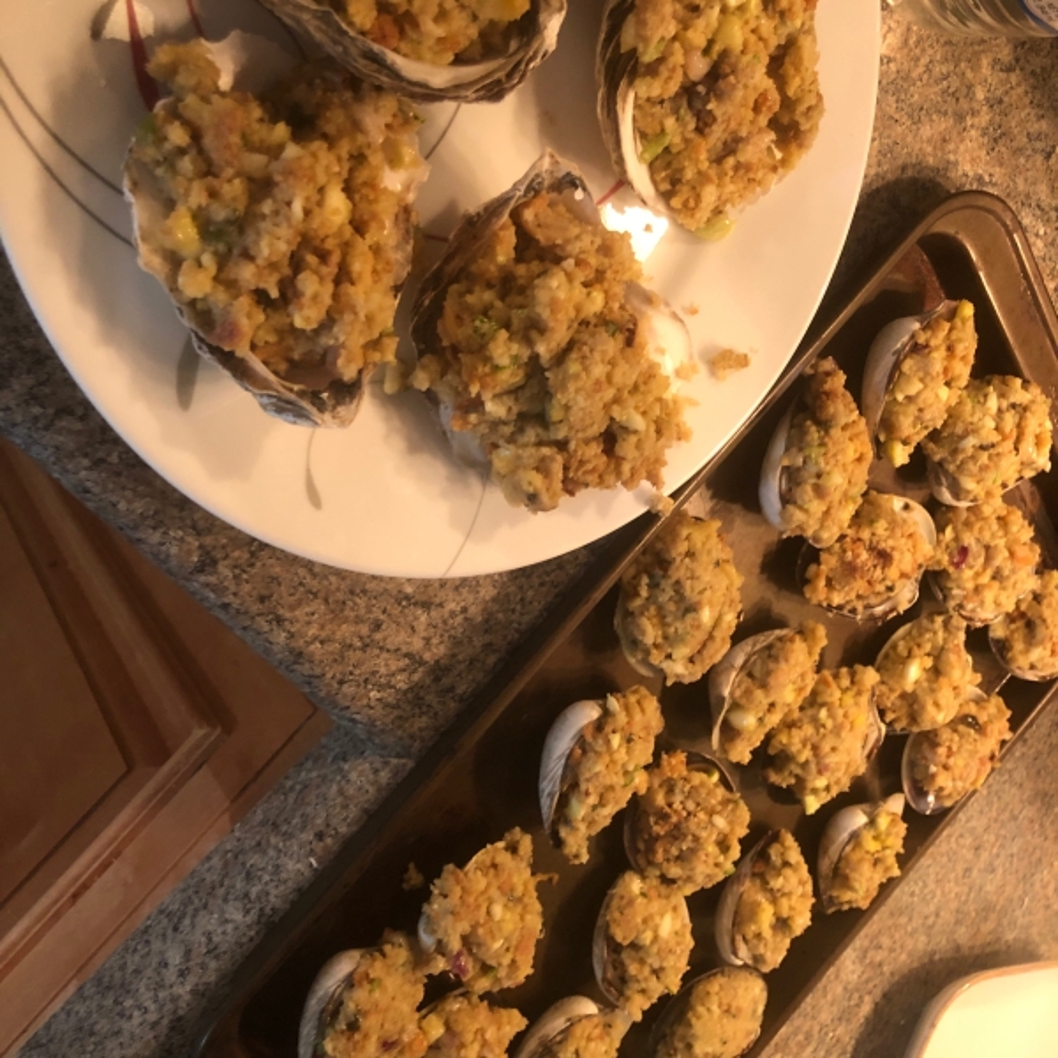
What's the depth to the open clam shell seen at (x=247, y=369)?
The open clam shell seen at (x=247, y=369) sits about 38.0 cm away.

What's the depth to pixel (x=335, y=277)?
Pixel (x=335, y=277) sits about 38.2 cm away.

What's the depth to the stuffed clam seen at (x=277, y=224)?
The stuffed clam seen at (x=277, y=224) sits about 36.5 cm away.

